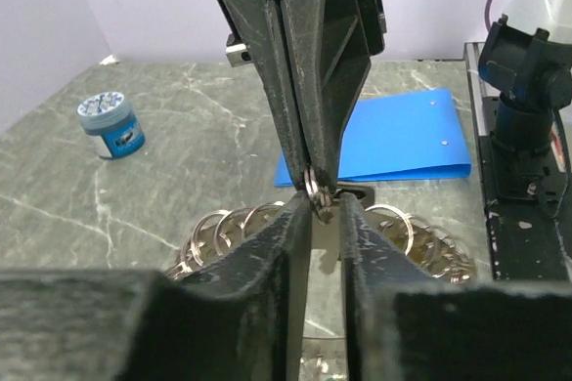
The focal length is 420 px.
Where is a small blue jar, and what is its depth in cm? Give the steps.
Pixel: (107, 116)
Edge pixels: (97, 95), (124, 156)
Size in the image = √((124 − 97)² + (156 − 95)²) = 67 px
Physical size ≈ 8.7 cm
Distance = focal length × physical size / size in the image = 420 × 8.7 / 67 = 54.5 cm
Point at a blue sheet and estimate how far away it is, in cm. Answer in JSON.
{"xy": [403, 144], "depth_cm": 51.0}
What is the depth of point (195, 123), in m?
0.619
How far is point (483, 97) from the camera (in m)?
0.595
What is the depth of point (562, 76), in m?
0.402
